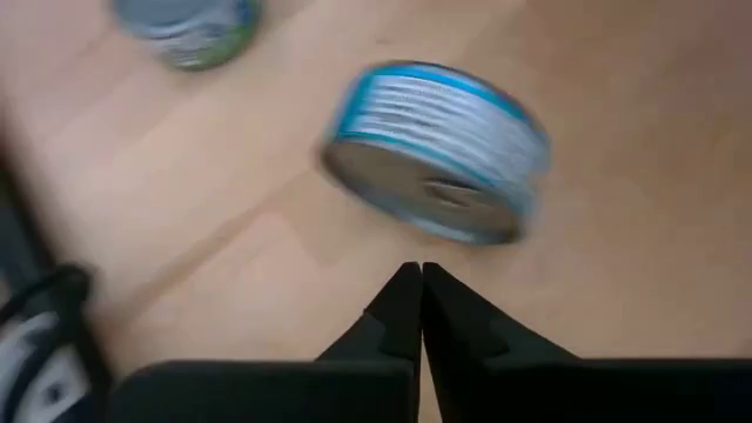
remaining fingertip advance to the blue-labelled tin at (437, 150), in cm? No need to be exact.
2 centimeters
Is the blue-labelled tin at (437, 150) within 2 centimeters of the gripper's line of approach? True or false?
false
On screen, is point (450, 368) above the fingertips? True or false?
false
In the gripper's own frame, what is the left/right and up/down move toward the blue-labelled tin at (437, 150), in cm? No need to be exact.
right 1 centimeter / up 3 centimeters
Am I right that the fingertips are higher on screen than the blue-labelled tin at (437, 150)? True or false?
false
